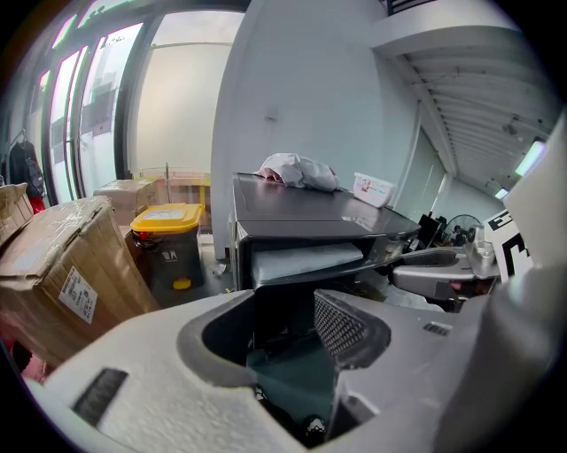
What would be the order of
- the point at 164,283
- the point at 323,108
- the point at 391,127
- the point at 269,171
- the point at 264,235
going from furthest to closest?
the point at 391,127 → the point at 323,108 → the point at 164,283 → the point at 269,171 → the point at 264,235

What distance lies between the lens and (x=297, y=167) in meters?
0.397

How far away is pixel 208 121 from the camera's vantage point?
2.725ft

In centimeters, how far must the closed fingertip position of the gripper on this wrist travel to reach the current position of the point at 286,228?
6.8

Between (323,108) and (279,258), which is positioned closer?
(279,258)

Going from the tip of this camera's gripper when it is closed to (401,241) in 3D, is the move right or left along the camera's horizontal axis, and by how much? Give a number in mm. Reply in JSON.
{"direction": "right", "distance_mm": 286}

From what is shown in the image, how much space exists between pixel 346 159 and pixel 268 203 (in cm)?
121.1

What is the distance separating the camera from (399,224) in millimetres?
288

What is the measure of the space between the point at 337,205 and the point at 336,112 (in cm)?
107.7

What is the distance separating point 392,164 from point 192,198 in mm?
2396

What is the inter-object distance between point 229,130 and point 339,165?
37.21 inches

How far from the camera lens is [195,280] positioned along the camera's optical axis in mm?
815

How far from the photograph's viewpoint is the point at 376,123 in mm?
994

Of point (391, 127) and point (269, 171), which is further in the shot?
point (391, 127)

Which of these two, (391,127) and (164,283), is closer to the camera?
(164,283)

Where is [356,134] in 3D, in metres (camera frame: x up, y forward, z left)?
(0.839, 1.000, -0.678)

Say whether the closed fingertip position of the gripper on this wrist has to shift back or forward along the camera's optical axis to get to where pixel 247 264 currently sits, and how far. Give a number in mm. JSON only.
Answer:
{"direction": "forward", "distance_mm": 34}

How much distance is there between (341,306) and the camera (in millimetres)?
76

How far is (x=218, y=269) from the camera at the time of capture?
103.4cm

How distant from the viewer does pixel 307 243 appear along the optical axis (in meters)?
0.159

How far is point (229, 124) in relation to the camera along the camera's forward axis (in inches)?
27.72

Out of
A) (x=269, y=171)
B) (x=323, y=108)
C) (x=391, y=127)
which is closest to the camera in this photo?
(x=269, y=171)

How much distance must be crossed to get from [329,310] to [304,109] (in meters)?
1.161

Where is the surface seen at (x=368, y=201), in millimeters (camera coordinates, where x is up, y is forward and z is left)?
(86, 435, -314)

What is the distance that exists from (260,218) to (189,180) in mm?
1437

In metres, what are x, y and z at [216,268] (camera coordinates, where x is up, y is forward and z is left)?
(-0.376, 1.040, 0.566)

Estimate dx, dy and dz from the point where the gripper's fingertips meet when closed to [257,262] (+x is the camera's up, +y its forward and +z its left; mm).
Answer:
(13, 30, 36)
